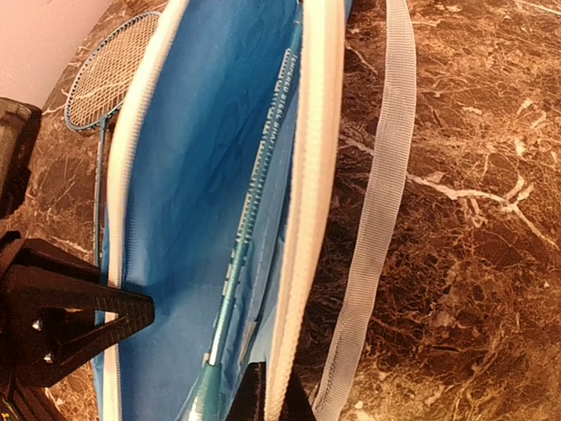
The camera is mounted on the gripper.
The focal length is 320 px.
Q1. Is pixel 79,322 farther from the camera than pixel 11,160? Answer in JSON.
A1. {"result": true}

Q2. please estimate depth for pixel 498,380
(Unit: mm) Answer in JSON.
A2. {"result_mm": 149}

Q3. Is pixel 76,347 more remote from the camera than pixel 452,367? Answer in JSON.
A3. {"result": false}

Q4. Order pixel 425,198 and pixel 44,286 by distance to the camera: which is closest? Answer in JSON.
A4. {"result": "pixel 44,286"}

